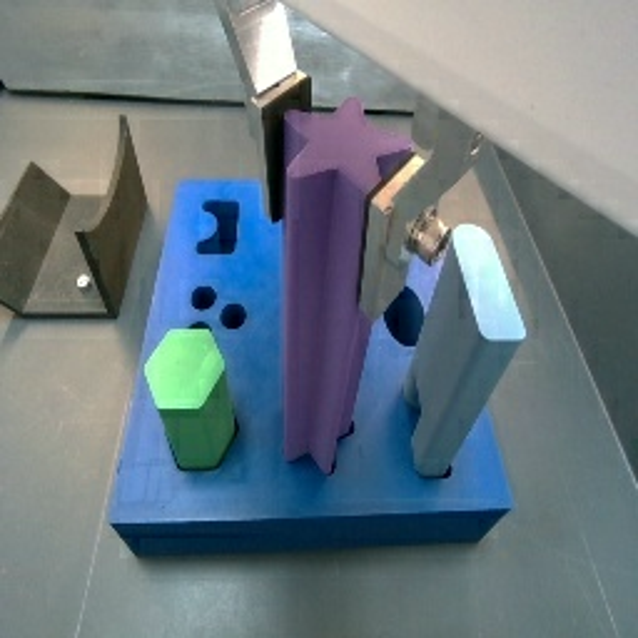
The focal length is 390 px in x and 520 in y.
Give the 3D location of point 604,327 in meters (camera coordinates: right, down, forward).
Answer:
(0.250, 0.006, 0.328)

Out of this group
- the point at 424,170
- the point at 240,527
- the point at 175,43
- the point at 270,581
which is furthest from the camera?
the point at 175,43

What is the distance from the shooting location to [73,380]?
30.5 centimetres

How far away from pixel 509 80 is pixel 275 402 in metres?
0.205

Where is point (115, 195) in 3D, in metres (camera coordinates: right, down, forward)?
(-0.168, -0.079, 0.331)

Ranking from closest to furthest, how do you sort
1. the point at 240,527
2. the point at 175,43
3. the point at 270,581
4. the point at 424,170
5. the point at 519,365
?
the point at 424,170, the point at 240,527, the point at 270,581, the point at 519,365, the point at 175,43

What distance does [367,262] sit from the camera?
0.127 metres

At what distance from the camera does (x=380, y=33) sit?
0.081 m

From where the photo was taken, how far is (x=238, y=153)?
0.460 metres

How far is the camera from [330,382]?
0.594 ft

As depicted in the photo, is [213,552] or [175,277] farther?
[175,277]

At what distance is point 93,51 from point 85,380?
0.360 m

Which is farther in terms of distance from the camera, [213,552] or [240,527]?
[213,552]

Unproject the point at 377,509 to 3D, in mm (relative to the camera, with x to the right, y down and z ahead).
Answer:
(37, 81, 220)

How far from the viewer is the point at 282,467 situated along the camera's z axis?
0.229m

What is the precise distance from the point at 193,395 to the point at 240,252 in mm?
137

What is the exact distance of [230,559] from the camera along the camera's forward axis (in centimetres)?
24.9

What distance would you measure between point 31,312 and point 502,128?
0.375 metres

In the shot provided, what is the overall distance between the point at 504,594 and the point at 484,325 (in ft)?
0.551

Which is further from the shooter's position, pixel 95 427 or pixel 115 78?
pixel 115 78

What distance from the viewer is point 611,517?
0.274 meters

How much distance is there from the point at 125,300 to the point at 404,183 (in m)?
0.302

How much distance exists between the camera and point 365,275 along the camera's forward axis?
5.18 inches
